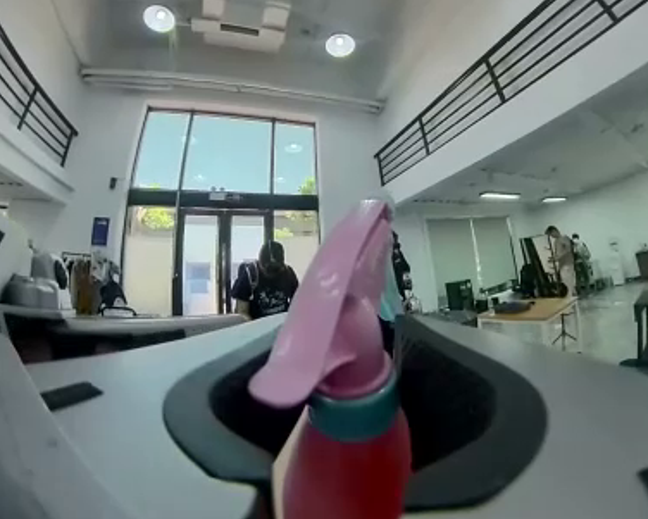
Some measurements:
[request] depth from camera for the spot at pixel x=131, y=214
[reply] 3.39 meters.
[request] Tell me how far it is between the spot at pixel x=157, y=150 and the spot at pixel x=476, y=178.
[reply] 4.80 meters.
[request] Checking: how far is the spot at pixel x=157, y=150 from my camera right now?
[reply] 3.50 meters.
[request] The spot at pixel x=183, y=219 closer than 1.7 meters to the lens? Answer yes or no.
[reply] No.
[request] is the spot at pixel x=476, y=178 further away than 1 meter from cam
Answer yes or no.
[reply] Yes.
